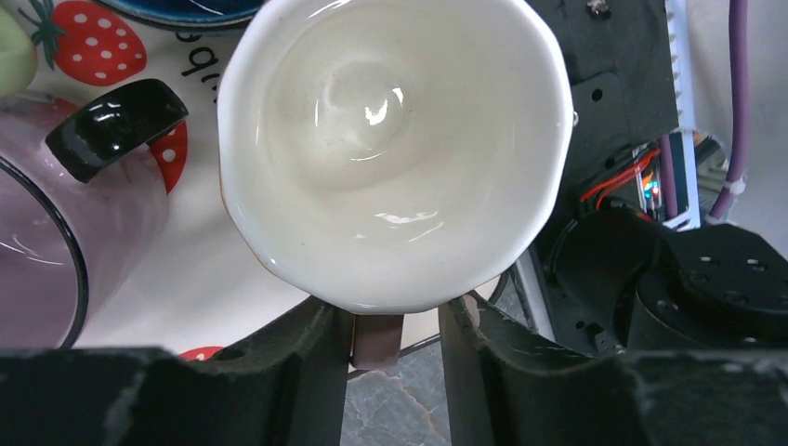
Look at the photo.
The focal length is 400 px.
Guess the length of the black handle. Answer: 3.7 centimetres
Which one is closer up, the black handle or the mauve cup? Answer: the black handle
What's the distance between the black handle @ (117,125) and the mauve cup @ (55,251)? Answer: 12.1 centimetres
